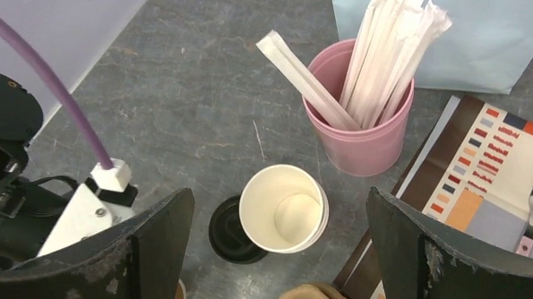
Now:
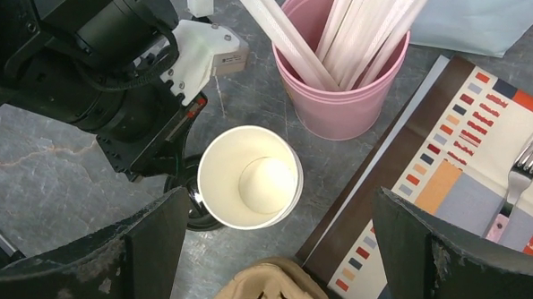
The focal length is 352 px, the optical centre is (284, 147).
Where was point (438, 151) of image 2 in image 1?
[458, 181]
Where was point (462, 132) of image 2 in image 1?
[479, 162]
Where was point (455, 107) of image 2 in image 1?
[470, 141]
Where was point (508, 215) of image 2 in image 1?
[532, 237]
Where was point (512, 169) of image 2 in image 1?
[532, 194]
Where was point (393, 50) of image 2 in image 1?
[403, 94]
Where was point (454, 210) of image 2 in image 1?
[479, 235]
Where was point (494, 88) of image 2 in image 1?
[504, 121]
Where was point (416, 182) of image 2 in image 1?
[441, 210]
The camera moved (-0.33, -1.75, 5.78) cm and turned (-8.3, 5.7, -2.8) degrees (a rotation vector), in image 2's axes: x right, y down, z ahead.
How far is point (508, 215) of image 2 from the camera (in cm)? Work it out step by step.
Same point in image 1: (532, 237)
Lens distortion: small
Without the rotation = (532, 237) rotated by (8.3, -5.7, 2.8) degrees = (474, 191)
Parallax in x = 474 − 508 = -34 px
Pixels from centre = 474 − 284 = 190 px
Depth = (focal length × move right − pixels from centre × move ahead) / parallax = (352 × (-0.33) − 190 × 5.78) / (-34) = (-116.16 − 1098.2) / (-34) = -1214.36 / (-34) = 35.7 cm
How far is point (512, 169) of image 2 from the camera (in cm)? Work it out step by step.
Same point in image 1: (532, 194)
Lens distortion: small
Without the rotation = (532, 194) rotated by (8.3, -5.7, 2.8) degrees = (479, 152)
Parallax in x = 479 − 512 = -33 px
Pixels from centre = 479 − 284 = 195 px
Depth = (focal length × move right − pixels from centre × move ahead) / parallax = (352 × (-0.33) − 195 × 5.78) / (-33) = (-116.16 − 1127.1) / (-33) = -1243.26 / (-33) = 37.7 cm
